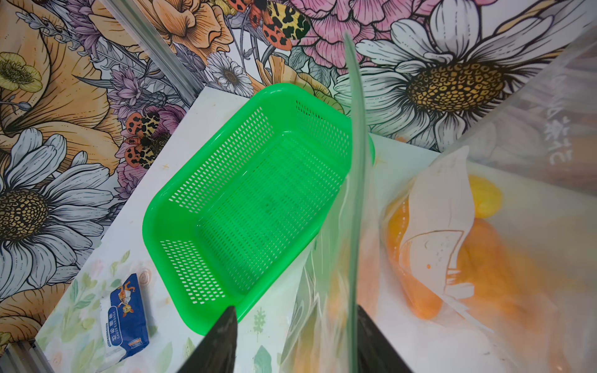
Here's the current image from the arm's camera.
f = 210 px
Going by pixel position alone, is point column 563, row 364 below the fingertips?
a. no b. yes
b.
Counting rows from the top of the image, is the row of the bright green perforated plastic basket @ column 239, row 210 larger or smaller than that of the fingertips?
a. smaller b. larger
a.
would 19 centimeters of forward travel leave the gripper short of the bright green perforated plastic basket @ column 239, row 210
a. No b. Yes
b.
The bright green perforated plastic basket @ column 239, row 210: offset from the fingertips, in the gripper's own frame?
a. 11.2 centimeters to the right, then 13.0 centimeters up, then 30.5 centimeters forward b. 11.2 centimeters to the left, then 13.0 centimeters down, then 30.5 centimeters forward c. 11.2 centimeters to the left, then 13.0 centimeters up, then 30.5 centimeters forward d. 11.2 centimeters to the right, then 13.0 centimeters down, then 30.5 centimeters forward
b.
